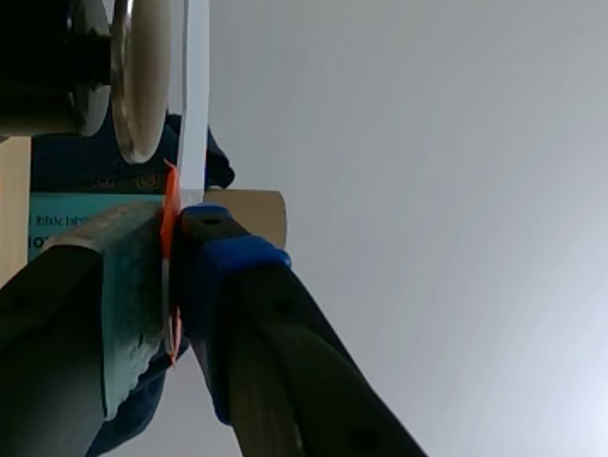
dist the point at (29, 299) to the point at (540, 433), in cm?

about 177.1 cm

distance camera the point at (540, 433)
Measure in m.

about 1.678 m

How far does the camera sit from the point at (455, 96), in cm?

about 106.2 cm

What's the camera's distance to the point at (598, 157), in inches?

about 45.0 in

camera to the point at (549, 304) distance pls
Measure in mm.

about 1365 mm

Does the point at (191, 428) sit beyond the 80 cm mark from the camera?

yes

